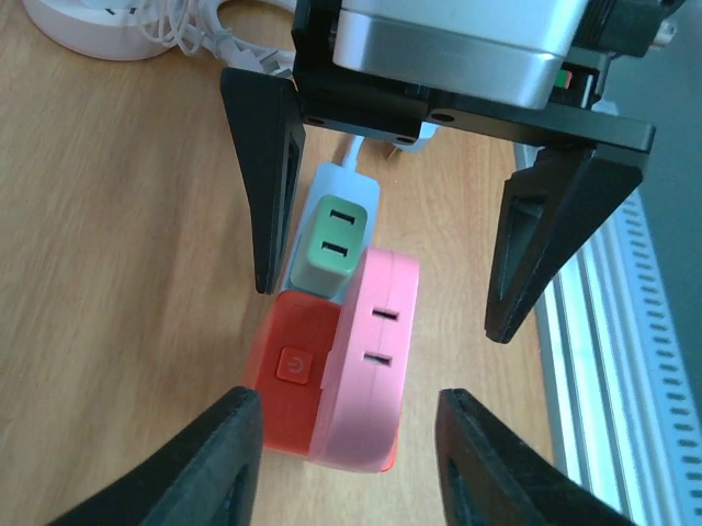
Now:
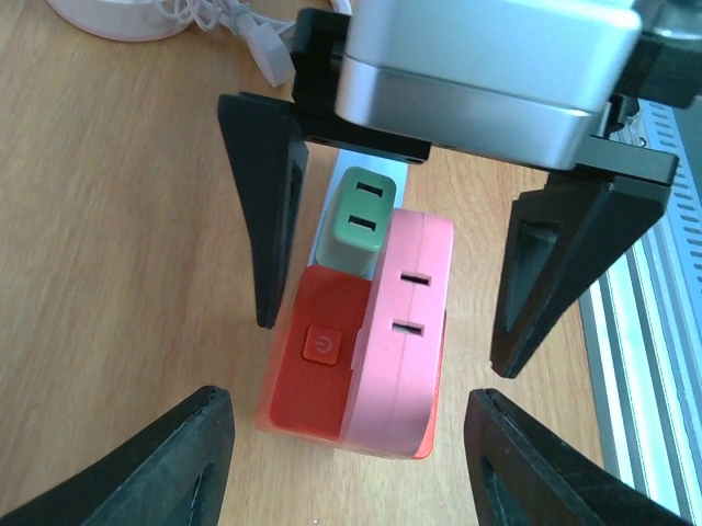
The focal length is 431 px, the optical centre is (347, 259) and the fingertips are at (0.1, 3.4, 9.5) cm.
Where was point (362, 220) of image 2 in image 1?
[334, 246]
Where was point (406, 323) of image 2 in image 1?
[376, 355]
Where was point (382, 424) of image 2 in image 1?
[354, 439]
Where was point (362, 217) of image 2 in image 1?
[335, 243]
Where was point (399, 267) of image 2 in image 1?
[371, 303]
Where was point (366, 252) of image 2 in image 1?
[338, 276]
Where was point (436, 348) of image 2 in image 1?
[401, 376]
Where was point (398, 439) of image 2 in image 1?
[368, 453]
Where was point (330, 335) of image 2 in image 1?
[302, 357]
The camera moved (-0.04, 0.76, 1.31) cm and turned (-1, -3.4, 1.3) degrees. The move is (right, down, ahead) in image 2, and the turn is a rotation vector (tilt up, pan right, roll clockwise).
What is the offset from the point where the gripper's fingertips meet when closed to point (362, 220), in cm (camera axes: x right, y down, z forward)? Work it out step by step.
Match in image 1: (334, 246)
Lens distortion: small
With the camera's turn undone = (334, 246) rotated by (1, 3.4, -1.3) degrees = (359, 238)
Shift in y = 238 - 220 = 18 px
Pixels from centre = 238 - 259 = -21 px
Depth = (focal length * move down - pixels from centre * move ahead) / shift = (431 * 0.76 - (-21) * 1.31) / 18 = (327.56 - (-27.51)) / 18 = 355.07 / 18 = 19.7 cm
Right of the camera = (x - centre x) * depth / focal length = (362 - 347) * 19.7 / 431 = 0.7 cm
Down from the camera = (y - centre y) * depth / focal length = (220 - 259) * 19.7 / 431 = -1.8 cm
Offset = (right, down, depth) - fingertips = (0.7, -1.8, 19.7) - (0.1, 3.4, 9.5) = (0.6, -5.2, 10.2) cm
Would the fingertips close on that exact spot? no
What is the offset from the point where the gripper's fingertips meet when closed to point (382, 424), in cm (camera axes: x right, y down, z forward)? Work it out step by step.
Match in image 1: (354, 439)
Lens distortion: small
With the camera's turn undone = (354, 439) rotated by (1, 3.4, -1.3) degrees = (383, 430)
Shift in y = 430 - 424 = 6 px, too small to triangulate
Depth by eye ~ 9.7 cm
Right of the camera = (x - centre x) * depth / focal length = (382 - 347) * 9.7 / 431 = 0.8 cm
Down from the camera = (y - centre y) * depth / focal length = (424 - 259) * 9.7 / 431 = 3.7 cm
Offset = (right, down, depth) - fingertips = (0.8, 3.7, 9.7) - (0.1, 3.4, 9.5) = (0.7, 0.3, 0.2) cm
Would the fingertips close on that exact spot? yes
